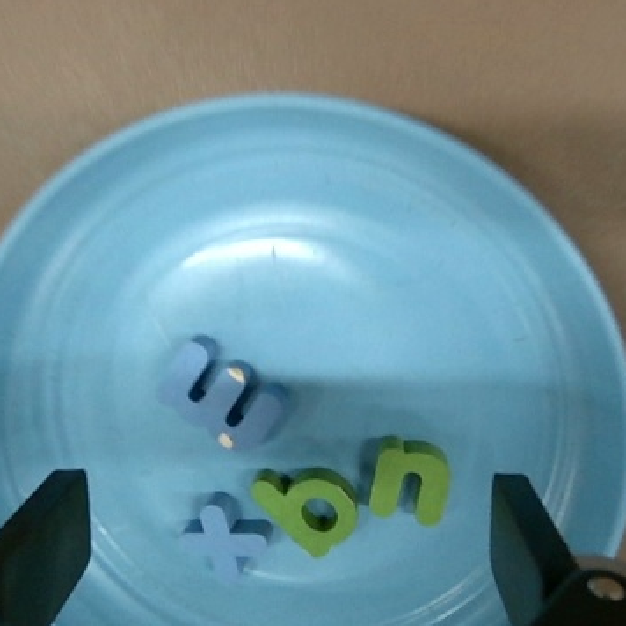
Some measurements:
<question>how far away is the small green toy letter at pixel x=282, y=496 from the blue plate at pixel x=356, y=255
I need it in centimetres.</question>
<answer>8.0 centimetres</answer>
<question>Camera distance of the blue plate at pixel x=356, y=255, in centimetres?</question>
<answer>20.8 centimetres</answer>
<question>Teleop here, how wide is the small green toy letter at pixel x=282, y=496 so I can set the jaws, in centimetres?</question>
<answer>2.7 centimetres</answer>
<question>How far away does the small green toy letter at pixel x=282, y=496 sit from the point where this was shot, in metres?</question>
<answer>0.215 metres</answer>
